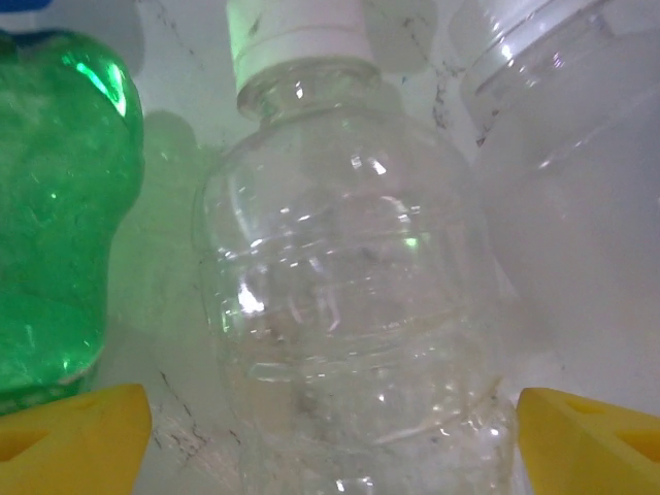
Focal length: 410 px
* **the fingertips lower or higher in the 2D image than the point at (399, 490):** higher
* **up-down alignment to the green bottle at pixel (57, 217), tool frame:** up: 4.2 cm
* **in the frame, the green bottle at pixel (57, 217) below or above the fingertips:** above
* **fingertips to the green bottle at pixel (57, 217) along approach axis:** 1.2 cm
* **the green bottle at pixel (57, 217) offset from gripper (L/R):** left: 6.0 cm
